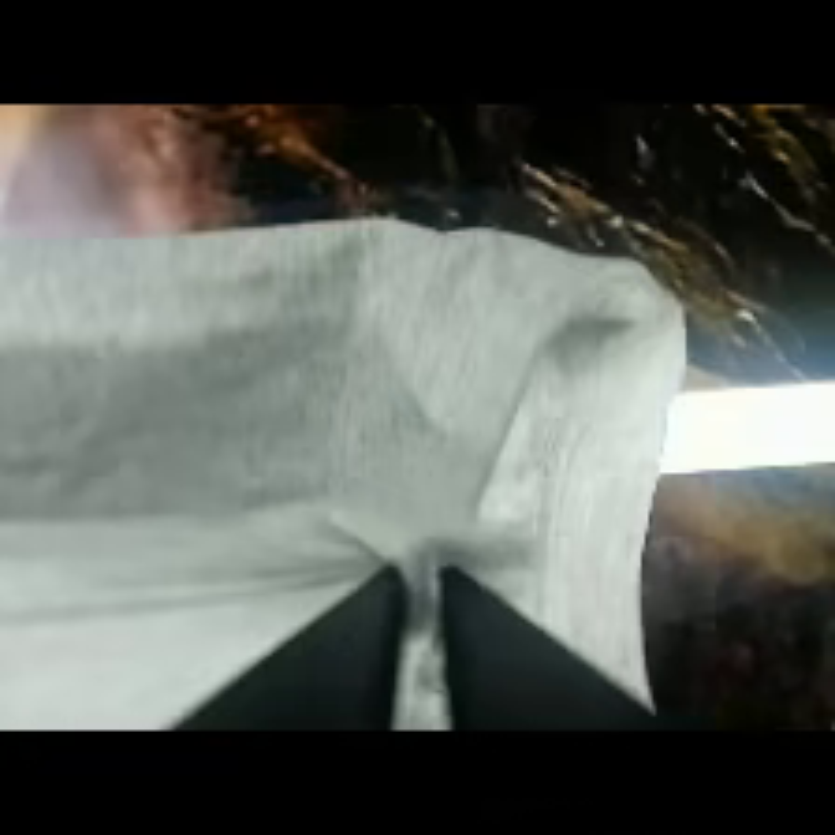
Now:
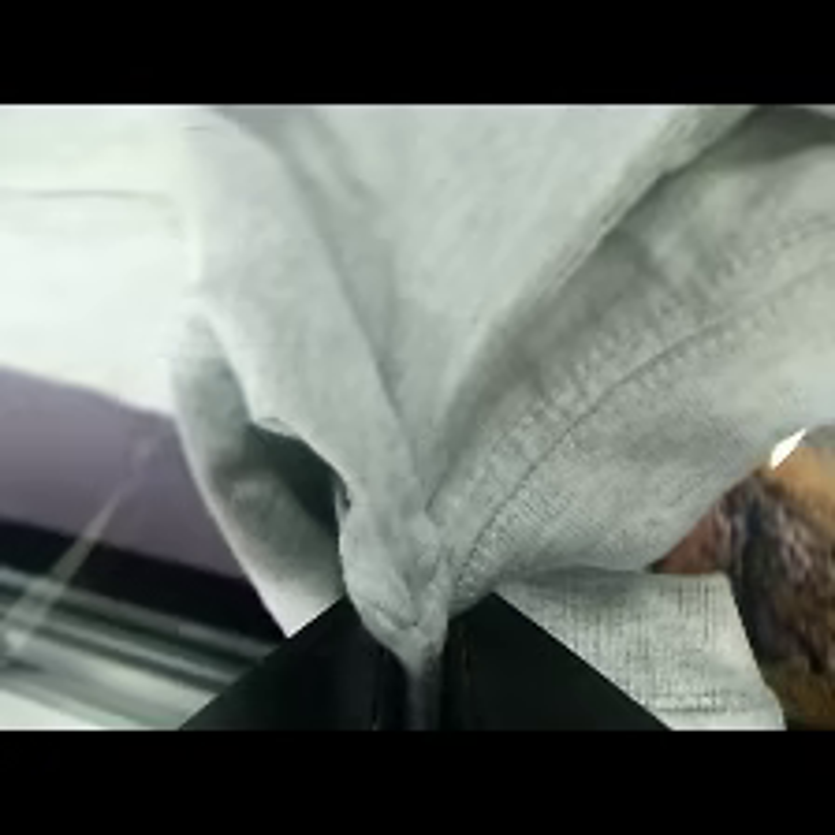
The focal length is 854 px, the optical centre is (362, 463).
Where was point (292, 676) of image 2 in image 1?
on the gripper
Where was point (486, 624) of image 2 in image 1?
on the gripper
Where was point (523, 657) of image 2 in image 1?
on the gripper
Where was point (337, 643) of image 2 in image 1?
on the gripper
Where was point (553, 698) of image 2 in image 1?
on the gripper
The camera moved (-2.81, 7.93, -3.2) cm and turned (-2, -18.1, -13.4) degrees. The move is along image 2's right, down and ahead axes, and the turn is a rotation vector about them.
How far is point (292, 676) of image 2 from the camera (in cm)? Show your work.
Match in image 1: it moves with the camera, so can't triangulate
Estimated depth ≈ 11.3 cm
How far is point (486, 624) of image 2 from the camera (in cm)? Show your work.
Match in image 1: it moves with the camera, so can't triangulate
Estimated depth ≈ 13.2 cm
